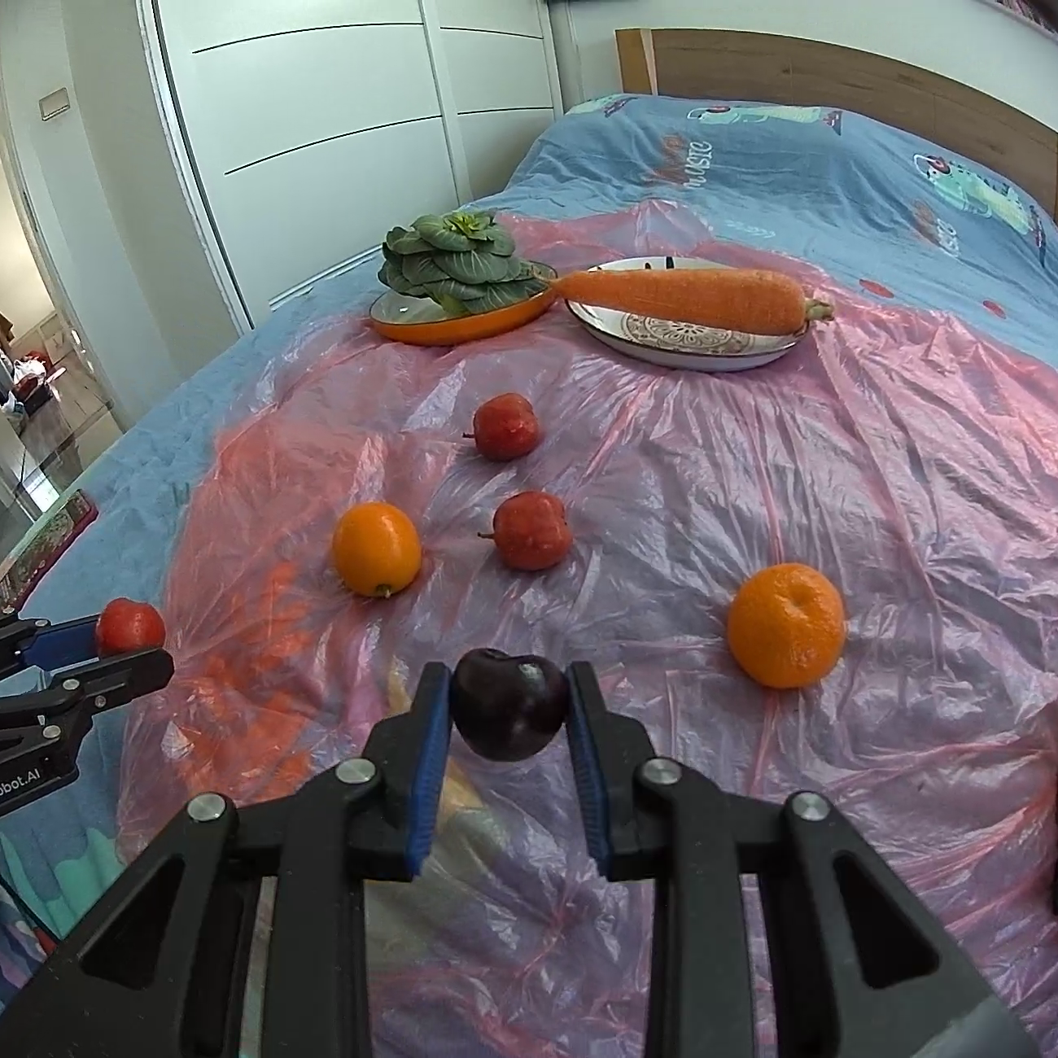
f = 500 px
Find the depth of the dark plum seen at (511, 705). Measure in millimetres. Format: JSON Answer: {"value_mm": 108}
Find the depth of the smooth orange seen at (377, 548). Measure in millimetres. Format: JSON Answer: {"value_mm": 205}
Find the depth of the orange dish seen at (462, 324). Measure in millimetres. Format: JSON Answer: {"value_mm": 356}
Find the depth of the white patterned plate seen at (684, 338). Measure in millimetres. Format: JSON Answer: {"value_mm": 313}
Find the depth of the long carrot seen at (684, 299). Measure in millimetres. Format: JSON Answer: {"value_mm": 307}
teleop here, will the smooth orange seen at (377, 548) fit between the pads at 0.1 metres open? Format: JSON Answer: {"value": true}
